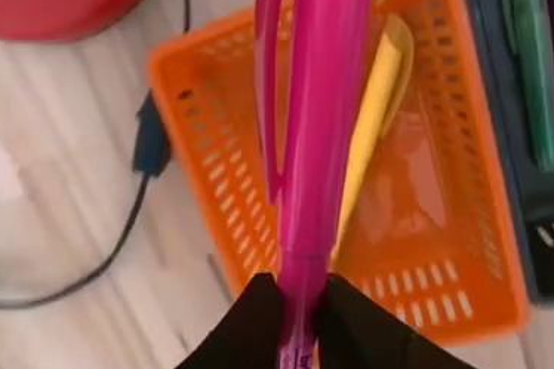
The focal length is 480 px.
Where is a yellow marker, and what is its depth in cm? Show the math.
Pixel: (375, 101)
Endpoints: (336, 263), (405, 21)
Apparent size = √((405 − 336)² + (263 − 21)²) = 252 px
Real size ≈ 12.2 cm
Distance = focal length × real size ÷ apparent size = 480 × 12.2 ÷ 252 = 23.2 cm
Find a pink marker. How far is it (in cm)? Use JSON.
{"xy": [307, 138], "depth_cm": 7.9}
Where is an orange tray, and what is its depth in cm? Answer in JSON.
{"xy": [430, 242], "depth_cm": 24.3}
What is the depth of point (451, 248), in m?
0.240
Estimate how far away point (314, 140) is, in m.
0.079
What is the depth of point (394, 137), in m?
0.229
